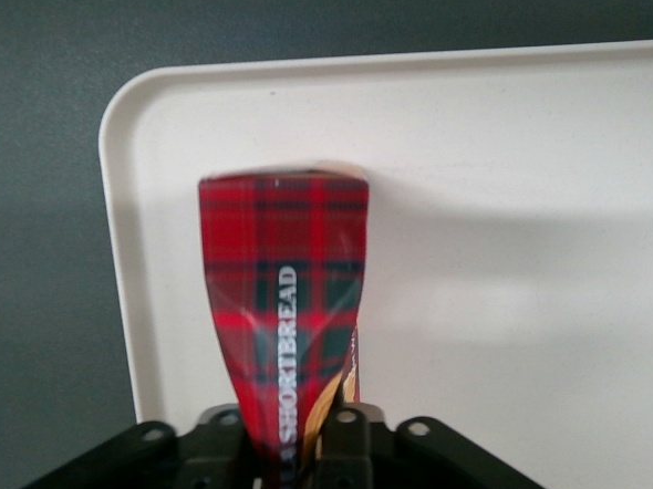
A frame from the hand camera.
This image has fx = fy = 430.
Query: Please report the distance between the lens and the red cookie box located at (x=284, y=325). Round it. Write numbers in words.
Result: eleven centimetres
Query: Next, the distance between the tray located at (x=500, y=249) and the point at (x=445, y=308). Round it. Write numbers in words.
Result: four centimetres
Query: Say the depth of the tray located at (x=500, y=249). Round it. Write numbers in words.
Result: twenty-one centimetres
Query: Give the depth of the point at (x=187, y=245) relative to the camera. Round it. Write numbers in words.
Result: twenty-one centimetres
Query: The point at (x=167, y=316) is less than 40 centimetres from camera, true?
Result: yes
